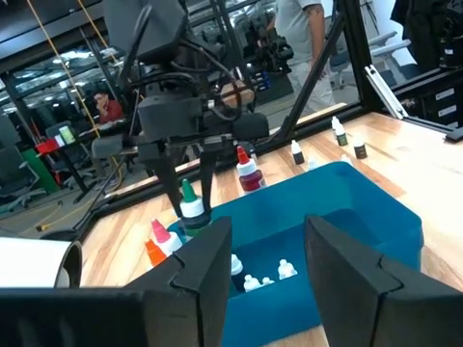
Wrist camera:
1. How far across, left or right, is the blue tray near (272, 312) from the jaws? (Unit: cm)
right: 1.6
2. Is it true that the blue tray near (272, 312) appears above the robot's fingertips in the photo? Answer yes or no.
no
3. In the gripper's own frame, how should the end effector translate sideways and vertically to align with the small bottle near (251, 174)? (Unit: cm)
right: 0.2 and down: 9.7
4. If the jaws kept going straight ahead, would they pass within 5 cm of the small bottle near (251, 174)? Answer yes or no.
no
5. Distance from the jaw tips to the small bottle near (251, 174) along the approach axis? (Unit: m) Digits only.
0.330
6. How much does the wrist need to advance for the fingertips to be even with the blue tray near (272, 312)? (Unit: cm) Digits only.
11.4
